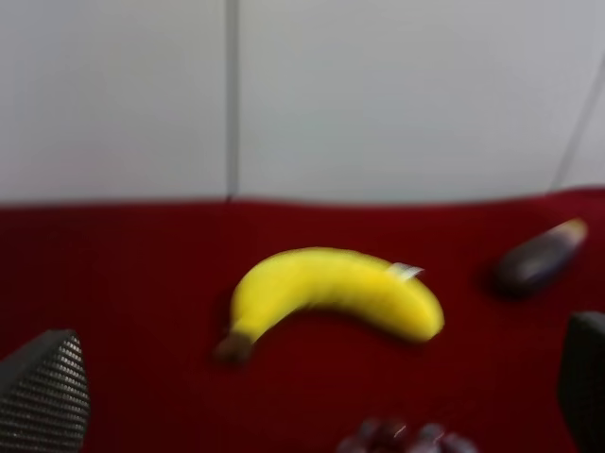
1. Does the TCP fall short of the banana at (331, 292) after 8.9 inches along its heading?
yes
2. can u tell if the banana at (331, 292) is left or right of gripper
Relative to the end effector, the banana at (331, 292) falls on the right.
